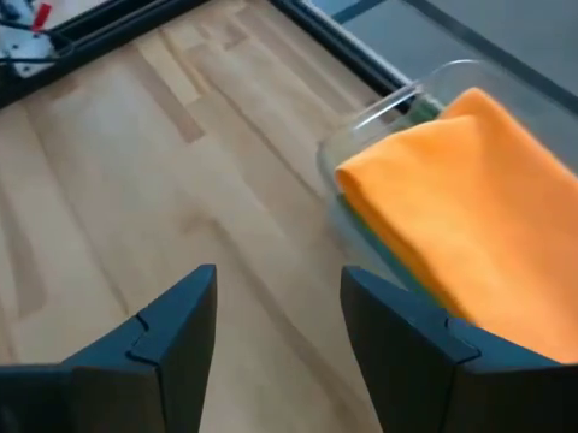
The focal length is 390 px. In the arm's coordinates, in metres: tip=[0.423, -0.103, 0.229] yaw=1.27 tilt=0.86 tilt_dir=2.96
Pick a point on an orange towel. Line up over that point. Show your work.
Orange towel: pixel (495, 229)
Where the gripper would land: (304, 376)
Error right in the picture ≈ 0.146 m
Error up in the picture ≈ 0.091 m
Picture right, in the arm's axes = (cos(yaw), sin(yaw)) = (cos(1.27), sin(1.27)) = (0.296, 0.955)
Picture up, in the arm's axes = (-sin(yaw), cos(yaw)) = (-0.955, 0.296)
Move = error right × picture right + error up × picture up = 0.146 × (0.296, 0.955) + 0.091 × (-0.955, 0.296) = (-0.044, 0.166) m
Goal = tip + move = (0.423, -0.103) + (-0.044, 0.166) = (0.379, 0.063) m
Length of the move = √((-0.044)² + 0.166²) = 0.172 m
Lined up to begin with (within 0.02 m)? 0.172 ≥ 0.02, so no
